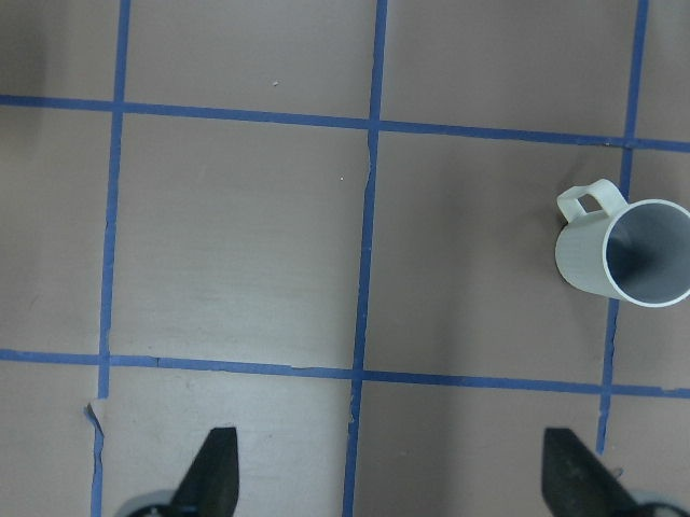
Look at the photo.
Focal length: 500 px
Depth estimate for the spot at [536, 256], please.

Measured from the camera, the spot at [536, 256] is 47.8 centimetres away.

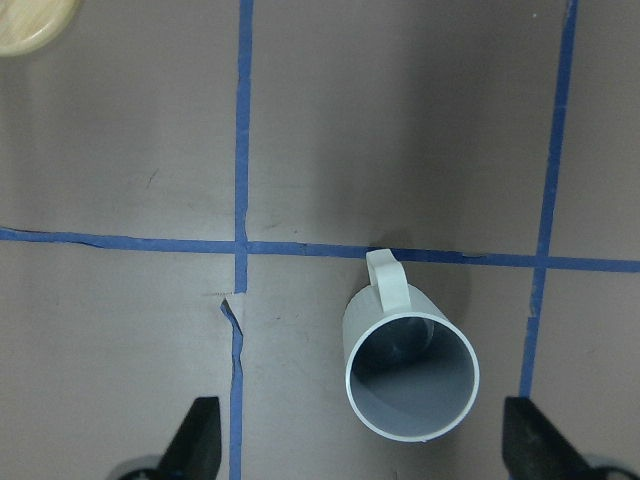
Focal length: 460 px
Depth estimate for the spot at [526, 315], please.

Measured from the camera, the spot at [526, 315] is 38.0 centimetres away.

